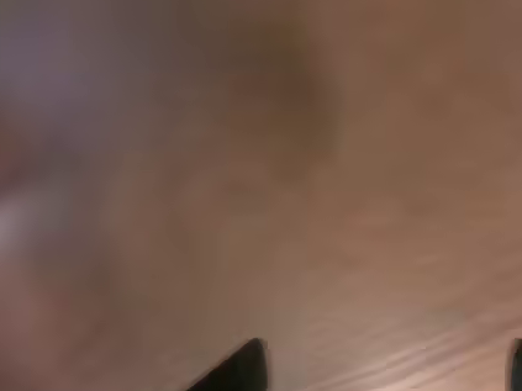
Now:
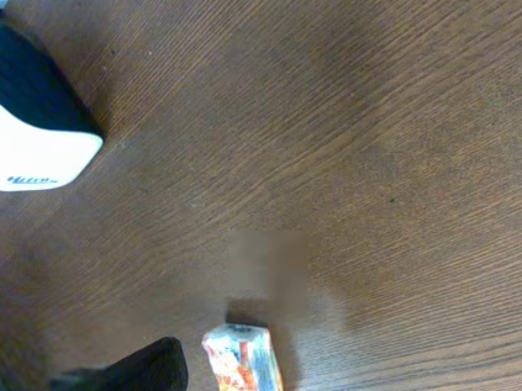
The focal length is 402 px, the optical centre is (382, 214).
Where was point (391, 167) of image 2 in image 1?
[247, 203]
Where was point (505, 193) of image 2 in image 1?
[359, 213]
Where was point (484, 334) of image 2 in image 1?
[379, 354]
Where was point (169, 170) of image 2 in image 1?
[46, 236]
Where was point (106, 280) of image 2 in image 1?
[23, 352]
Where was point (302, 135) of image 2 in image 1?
[157, 183]
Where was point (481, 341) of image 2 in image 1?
[379, 360]
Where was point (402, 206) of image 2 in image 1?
[269, 240]
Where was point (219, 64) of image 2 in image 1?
[57, 122]
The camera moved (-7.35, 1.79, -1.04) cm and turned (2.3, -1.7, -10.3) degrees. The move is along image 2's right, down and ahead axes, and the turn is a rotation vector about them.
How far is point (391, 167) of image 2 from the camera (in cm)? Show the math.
In image 1: (247, 203)
Lens distortion: small
Without the rotation = (247, 203) rotated by (-2.3, 1.7, 10.3) degrees = (263, 196)
Parallax in x = 263 − 391 = -128 px
Pixels from centre = 263 − 382 = -119 px
Depth = (focal length × move right − pixels from centre × move ahead) ÷ parallax = (402 × (-7.35) − (-119) × (-1.04)) ÷ (-128) = (-2954.7 − 123.76) ÷ (-128) = -3078.46 ÷ (-128) = 24.1 cm
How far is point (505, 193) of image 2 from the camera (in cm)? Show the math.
In image 1: (359, 213)
Lens distortion: small
Without the rotation = (359, 213) rotated by (-2.3, 1.7, 10.3) degrees = (370, 226)
Parallax in x = 370 − 505 = -135 px
Pixels from centre = 370 − 382 = -12 px
Depth = (focal length × move right − pixels from centre × move ahead) ÷ parallax = (402 × (-7.35) − (-12) × (-1.04)) ÷ (-135) = (-2954.7 − 12.48) ÷ (-135) = -2967.18 ÷ (-135) = 22.0 cm
